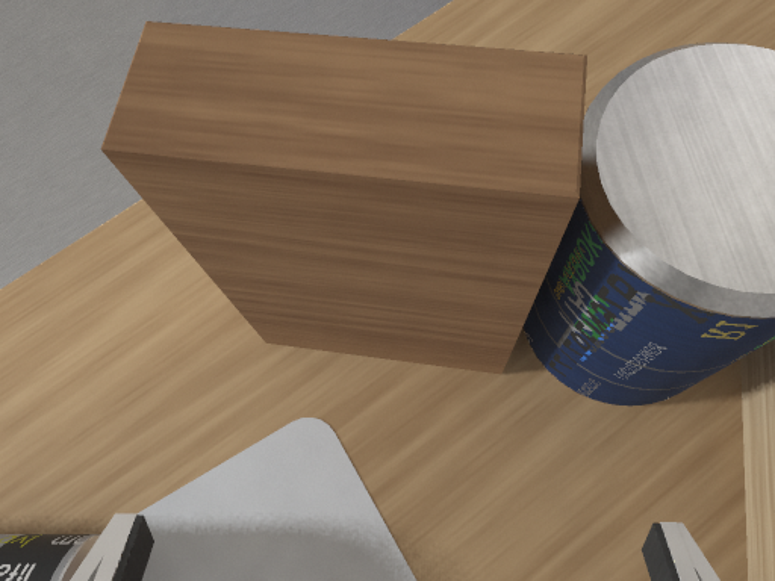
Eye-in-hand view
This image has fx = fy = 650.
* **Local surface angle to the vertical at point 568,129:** 90°
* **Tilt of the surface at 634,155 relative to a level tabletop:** 0°
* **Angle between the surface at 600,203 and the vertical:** 46°
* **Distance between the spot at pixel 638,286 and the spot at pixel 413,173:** 6.3 centimetres
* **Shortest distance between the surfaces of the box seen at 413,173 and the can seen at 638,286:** 0.4 centimetres
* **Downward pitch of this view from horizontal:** 69°
